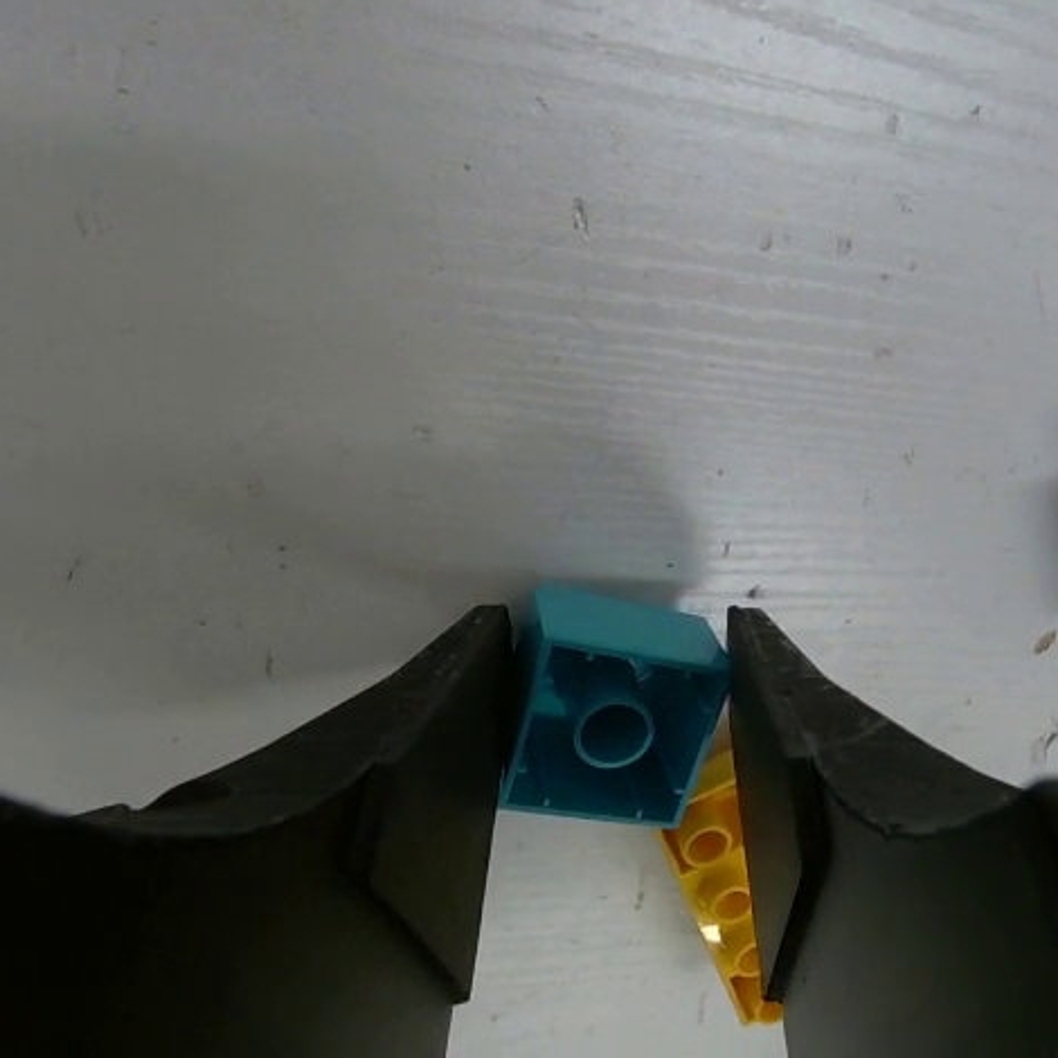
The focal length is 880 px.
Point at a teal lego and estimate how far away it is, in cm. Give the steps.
Pixel: (626, 680)
Opposite edges: (605, 818), (631, 601)
Size in the image = sqrt((631 - 605)**2 + (818 - 601)**2) = 219 px
Physical size ~ 3.6 cm
Depth = focal length * physical size / size in the image = 880 * 3.6 / 219 = 14.5 cm
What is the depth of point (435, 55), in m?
0.118
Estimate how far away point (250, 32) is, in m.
0.112
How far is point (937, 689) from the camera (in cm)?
18.4
